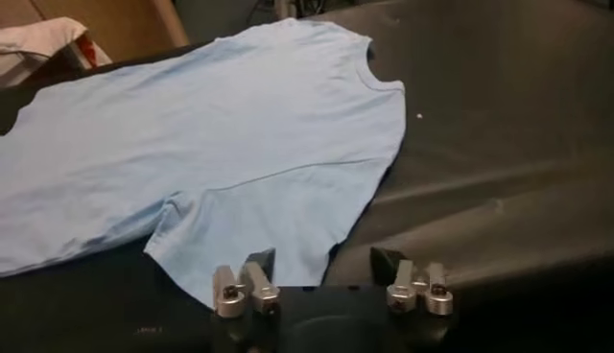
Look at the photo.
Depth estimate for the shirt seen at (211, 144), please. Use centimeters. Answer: about 36.5 cm
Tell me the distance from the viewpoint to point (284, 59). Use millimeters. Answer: about 487 mm
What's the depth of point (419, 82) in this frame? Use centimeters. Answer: about 37.7 cm
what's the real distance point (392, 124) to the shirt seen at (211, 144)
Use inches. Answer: about 8.0 in
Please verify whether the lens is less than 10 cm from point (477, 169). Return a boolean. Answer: false
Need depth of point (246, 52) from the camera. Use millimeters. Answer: about 534 mm
